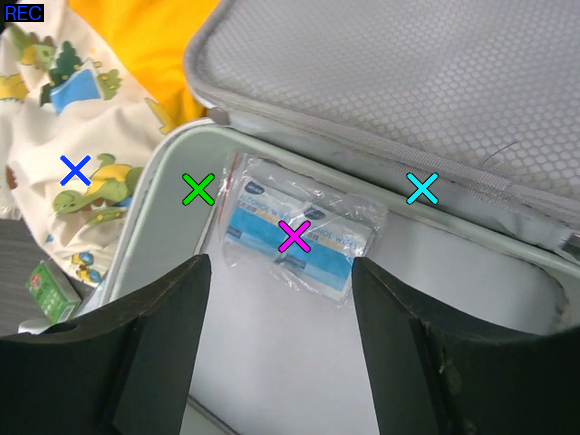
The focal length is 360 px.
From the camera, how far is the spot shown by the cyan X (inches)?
6.0 inches
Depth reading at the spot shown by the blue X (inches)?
10.3 inches
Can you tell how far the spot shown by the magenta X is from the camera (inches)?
9.6 inches
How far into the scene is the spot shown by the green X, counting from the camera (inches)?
10.1 inches
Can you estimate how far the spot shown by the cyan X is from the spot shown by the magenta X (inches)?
4.3 inches
